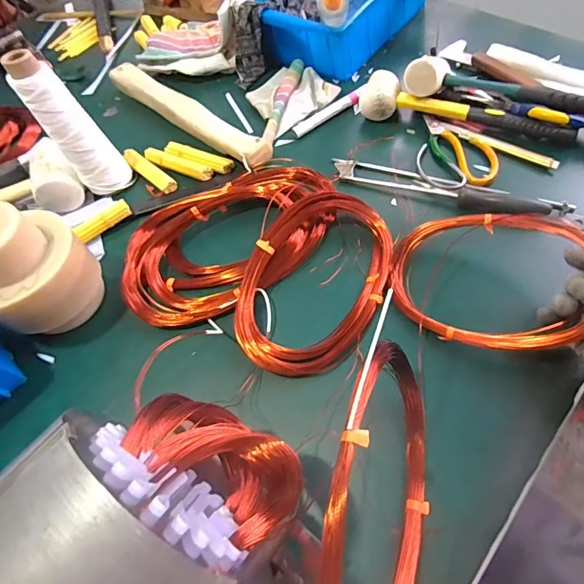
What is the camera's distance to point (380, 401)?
373 mm

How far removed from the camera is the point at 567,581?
0.398 metres

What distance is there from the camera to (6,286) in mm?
429

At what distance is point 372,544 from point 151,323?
302 millimetres

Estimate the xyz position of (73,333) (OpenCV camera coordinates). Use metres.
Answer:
(-0.225, 0.043, 0.505)

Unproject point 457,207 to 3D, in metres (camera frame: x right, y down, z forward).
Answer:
(0.202, -0.102, 0.469)

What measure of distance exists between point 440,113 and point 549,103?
0.136 meters

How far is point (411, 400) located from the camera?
1.161 ft

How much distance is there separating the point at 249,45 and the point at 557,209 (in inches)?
20.48

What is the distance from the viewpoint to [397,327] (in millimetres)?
409

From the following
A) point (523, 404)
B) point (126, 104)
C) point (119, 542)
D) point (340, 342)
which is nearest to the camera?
point (119, 542)

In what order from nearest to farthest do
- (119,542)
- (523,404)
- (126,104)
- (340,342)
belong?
(119,542)
(523,404)
(340,342)
(126,104)

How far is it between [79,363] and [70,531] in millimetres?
313

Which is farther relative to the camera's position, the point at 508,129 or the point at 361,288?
the point at 508,129

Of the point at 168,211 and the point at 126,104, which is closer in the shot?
the point at 168,211

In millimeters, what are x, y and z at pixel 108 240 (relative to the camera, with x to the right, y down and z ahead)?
(-214, -66, 560)

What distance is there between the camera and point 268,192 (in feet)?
1.651

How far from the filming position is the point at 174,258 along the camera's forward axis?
1.689ft

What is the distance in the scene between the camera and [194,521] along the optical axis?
0.236 metres

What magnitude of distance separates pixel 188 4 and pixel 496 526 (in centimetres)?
93.2

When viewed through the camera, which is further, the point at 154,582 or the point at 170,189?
the point at 170,189

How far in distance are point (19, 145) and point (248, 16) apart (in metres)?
0.405

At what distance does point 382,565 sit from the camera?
32.4 centimetres
